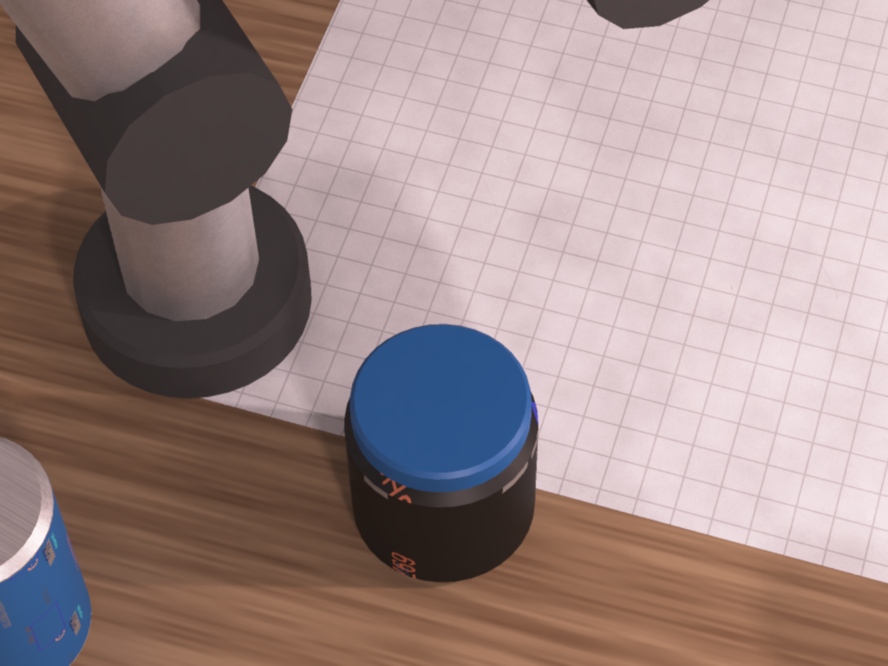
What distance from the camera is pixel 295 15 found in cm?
115.0

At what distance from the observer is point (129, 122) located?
2.774ft

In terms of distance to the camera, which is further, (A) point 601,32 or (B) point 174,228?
(A) point 601,32

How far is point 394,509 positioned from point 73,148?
30.7 centimetres

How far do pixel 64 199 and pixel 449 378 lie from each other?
0.907 ft

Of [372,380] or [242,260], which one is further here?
[242,260]

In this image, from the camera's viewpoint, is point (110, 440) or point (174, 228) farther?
point (110, 440)

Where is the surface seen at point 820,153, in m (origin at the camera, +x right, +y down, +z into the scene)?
(0.192, -0.091, 1.093)

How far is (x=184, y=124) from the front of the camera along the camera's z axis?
86.2cm

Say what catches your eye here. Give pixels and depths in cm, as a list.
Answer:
- jar [441, 453]: 88.9 cm

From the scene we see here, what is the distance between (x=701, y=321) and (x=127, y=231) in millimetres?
283

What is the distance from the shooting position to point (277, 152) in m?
0.908

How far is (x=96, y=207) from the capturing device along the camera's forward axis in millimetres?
1081

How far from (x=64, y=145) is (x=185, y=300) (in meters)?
0.161

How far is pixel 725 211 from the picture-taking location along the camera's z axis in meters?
1.074

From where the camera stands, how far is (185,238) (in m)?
0.947

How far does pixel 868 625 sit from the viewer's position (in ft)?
3.115

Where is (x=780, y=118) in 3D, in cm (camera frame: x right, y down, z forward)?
(17.4, -11.1, 110.6)
